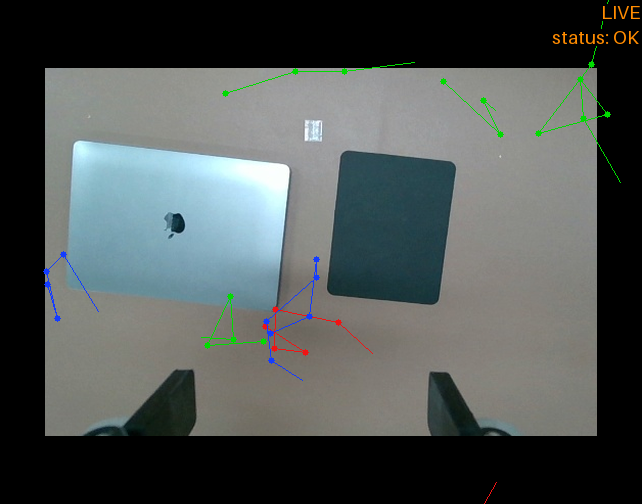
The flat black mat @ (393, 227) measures 16.4 centimetres across.
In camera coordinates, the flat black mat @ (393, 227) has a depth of 56.6 centimetres.
